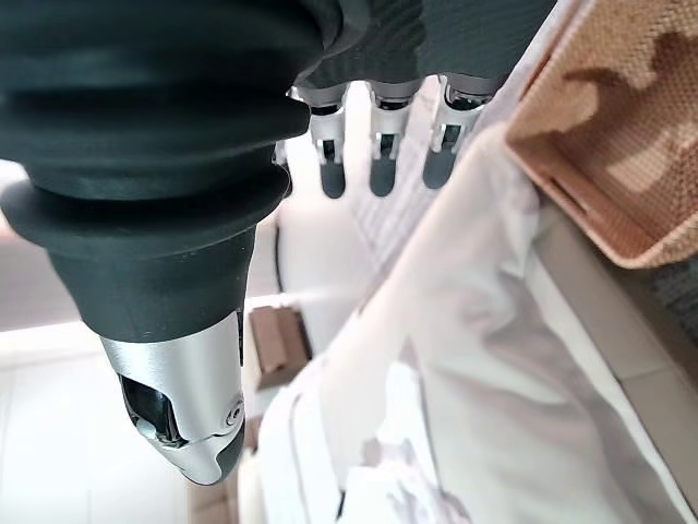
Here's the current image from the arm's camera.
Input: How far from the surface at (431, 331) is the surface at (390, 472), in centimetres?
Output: Around 21.1 centimetres
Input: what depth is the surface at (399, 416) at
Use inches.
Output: Around 19.4 inches
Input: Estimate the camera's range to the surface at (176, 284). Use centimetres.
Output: Around 6.8 centimetres
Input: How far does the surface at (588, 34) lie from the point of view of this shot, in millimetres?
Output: Around 394 millimetres
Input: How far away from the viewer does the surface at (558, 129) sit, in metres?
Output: Around 0.474 metres
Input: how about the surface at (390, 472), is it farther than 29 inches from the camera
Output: No
